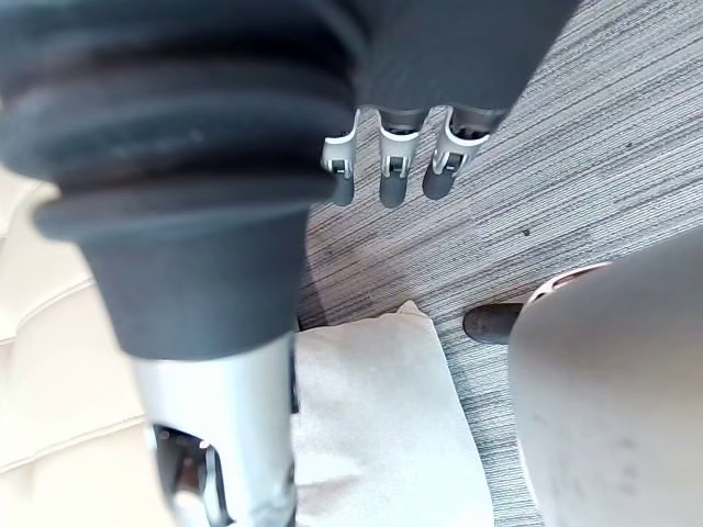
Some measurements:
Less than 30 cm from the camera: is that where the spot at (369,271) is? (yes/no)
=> No
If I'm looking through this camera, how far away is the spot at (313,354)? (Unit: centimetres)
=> The spot at (313,354) lies at roughly 39.3 cm from the camera.
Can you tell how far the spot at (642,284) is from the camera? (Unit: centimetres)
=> The camera sees the spot at (642,284) at a depth of 11.4 cm.
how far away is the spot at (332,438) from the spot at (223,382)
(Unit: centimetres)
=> The actual distance between the spot at (223,382) and the spot at (332,438) is close to 33.4 cm.
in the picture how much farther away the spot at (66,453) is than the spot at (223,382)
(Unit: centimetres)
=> Compared with the spot at (223,382), the spot at (66,453) is farther from the lens by 31.7 cm.
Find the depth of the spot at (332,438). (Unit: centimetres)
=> Measured from the camera, the spot at (332,438) is 36.0 cm away.
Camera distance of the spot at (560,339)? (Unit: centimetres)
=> The image puts the spot at (560,339) at a depth of 13.6 cm.
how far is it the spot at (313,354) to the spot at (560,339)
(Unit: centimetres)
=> The distance separating the spot at (313,354) and the spot at (560,339) is roughly 29.3 cm.
